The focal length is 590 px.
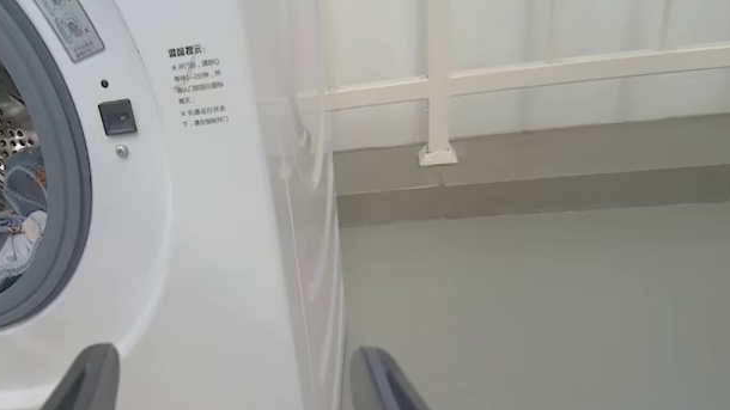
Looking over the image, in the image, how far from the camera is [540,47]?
133.1 centimetres

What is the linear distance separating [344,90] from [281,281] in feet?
3.157

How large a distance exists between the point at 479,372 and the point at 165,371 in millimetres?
510

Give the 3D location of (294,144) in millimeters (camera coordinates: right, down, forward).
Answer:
(-56, -48, 477)

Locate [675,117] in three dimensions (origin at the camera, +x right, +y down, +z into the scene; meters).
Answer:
(0.621, -0.168, 1.436)

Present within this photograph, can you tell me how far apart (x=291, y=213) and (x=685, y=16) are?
1128mm

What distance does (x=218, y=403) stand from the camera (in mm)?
453

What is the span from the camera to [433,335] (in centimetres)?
91.5

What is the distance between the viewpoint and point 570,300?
98.3 centimetres

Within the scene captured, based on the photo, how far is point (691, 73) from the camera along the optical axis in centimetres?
139.9

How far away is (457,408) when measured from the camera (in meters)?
0.769

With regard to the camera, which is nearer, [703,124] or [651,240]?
[651,240]

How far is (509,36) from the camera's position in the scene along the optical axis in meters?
1.323

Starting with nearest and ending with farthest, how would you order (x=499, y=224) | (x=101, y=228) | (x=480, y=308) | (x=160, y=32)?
(x=160, y=32) → (x=101, y=228) → (x=480, y=308) → (x=499, y=224)

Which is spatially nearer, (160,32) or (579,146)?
(160,32)

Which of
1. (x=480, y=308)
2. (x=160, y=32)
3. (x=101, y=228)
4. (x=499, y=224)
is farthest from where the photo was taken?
(x=499, y=224)

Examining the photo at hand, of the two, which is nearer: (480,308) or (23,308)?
(23,308)

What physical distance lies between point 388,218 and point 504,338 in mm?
427

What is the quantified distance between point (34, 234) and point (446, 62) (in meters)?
0.959

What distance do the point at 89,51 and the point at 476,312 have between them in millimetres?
742

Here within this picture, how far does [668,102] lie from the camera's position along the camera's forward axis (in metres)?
1.423

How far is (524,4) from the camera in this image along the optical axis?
1301 mm

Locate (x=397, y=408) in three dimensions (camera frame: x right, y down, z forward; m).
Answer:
(0.005, 0.031, 0.090)
